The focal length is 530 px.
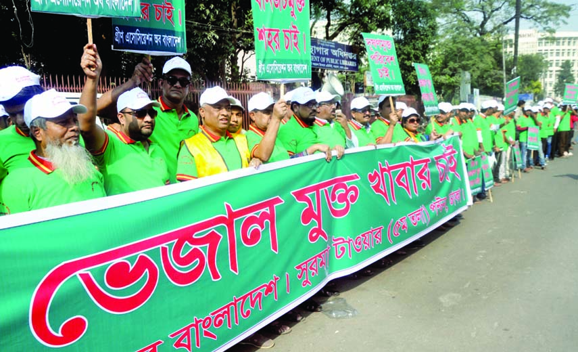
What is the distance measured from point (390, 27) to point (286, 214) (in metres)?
17.7

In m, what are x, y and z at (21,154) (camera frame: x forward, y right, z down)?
(3.09, -1.56, -0.12)

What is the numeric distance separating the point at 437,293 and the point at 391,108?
8.94ft

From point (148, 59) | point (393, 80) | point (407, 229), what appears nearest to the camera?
point (148, 59)

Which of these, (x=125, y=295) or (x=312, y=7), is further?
(x=312, y=7)

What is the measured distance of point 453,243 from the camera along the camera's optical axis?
6.76 metres

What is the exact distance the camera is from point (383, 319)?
4383mm

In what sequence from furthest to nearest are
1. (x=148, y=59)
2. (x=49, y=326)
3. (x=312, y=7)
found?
(x=312, y=7)
(x=148, y=59)
(x=49, y=326)

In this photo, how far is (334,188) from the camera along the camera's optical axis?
15.8ft

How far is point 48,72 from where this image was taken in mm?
14773

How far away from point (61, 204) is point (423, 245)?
493 cm

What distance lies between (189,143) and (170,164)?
0.58 m

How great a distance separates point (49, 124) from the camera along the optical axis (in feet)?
9.33

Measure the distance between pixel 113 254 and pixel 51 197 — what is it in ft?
1.49

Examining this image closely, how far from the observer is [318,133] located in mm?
5441

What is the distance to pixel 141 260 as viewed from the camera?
286 cm

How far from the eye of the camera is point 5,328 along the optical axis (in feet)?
7.50

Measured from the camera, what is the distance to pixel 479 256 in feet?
20.0

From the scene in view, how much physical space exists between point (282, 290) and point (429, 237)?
11.8ft

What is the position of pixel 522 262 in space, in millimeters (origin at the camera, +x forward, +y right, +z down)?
(5824, 2567, 949)

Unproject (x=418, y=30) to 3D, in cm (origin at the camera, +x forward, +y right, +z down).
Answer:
(2514, 617, -689)

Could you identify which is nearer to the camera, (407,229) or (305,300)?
(305,300)

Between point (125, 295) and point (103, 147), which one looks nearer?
point (125, 295)
